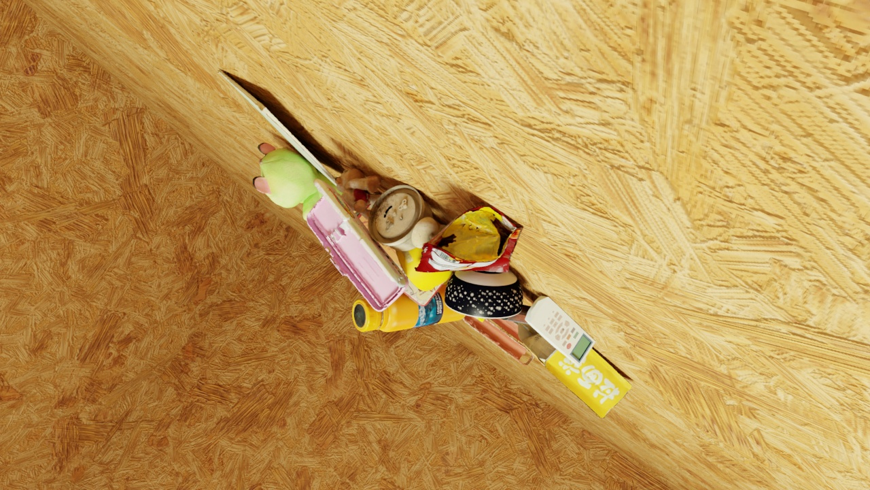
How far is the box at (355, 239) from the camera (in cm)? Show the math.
Endpoints: (314, 185), (404, 291)
Physical size ≈ 21.1 cm
Size in the image = √((404 − 314)² + (291 − 185)²) = 139 px
Focal length ≈ 620 px
Distance from the camera = focal length × physical size ÷ size in the image = 620 × 21.1 ÷ 139 = 94.1 cm
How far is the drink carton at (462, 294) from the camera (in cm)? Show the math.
Endpoints: (444, 295), (484, 316)
Physical size ≈ 9.4 cm
Size in the image = √((484 − 444)² + (316 − 295)²) = 45 px
Distance from the camera = focal length × physical size ÷ size in the image = 620 × 9.4 ÷ 45 = 129.5 cm
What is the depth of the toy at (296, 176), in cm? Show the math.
Endpoints: (259, 146), (322, 196)
Physical size ≈ 15.9 cm
Size in the image = √((322 − 259)² + (196 − 146)²) = 80 px
Distance from the camera = focal length × physical size ÷ size in the image = 620 × 15.9 ÷ 80 = 123.2 cm
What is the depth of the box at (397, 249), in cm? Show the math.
Endpoints: (358, 191), (425, 303)
Physical size ≈ 23.4 cm
Size in the image = √((425 − 358)² + (303 − 191)²) = 131 px
Distance from the camera = focal length × physical size ÷ size in the image = 620 × 23.4 ÷ 131 = 110.7 cm
